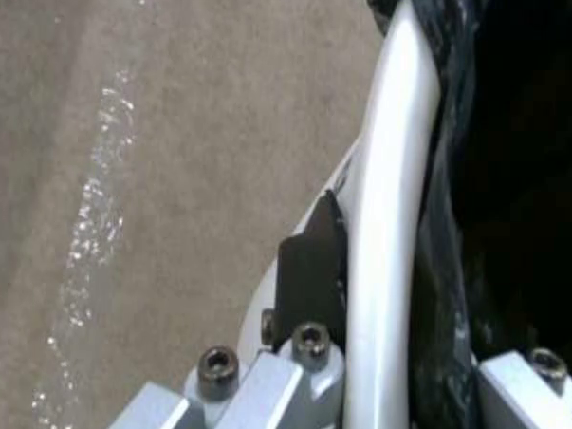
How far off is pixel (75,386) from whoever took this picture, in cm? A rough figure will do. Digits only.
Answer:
47
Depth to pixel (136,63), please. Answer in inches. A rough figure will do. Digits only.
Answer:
25
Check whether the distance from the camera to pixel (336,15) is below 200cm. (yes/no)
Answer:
yes
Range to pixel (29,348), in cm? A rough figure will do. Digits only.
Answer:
48
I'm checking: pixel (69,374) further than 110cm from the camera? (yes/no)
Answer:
no
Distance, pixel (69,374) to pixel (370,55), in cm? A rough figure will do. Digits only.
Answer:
55
